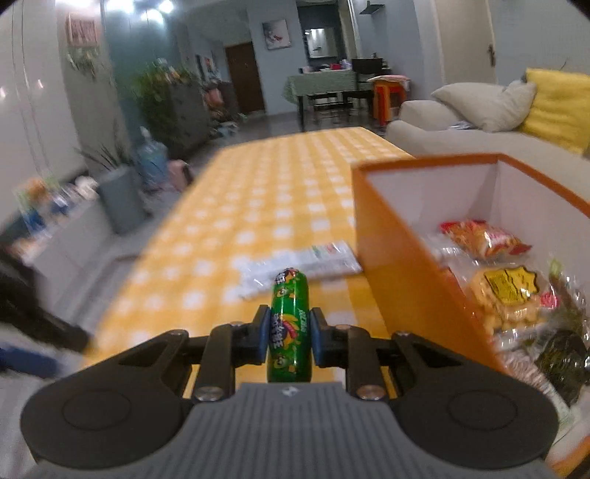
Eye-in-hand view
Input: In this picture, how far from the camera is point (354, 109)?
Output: Approximately 349.3cm.
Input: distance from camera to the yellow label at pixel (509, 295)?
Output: Approximately 18.4cm.
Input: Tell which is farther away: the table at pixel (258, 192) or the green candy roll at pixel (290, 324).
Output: The table.
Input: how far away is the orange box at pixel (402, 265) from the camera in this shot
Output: Approximately 17.9cm.
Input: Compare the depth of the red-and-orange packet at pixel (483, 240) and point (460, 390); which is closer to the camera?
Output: Point (460, 390).
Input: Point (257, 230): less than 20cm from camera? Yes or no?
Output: No.
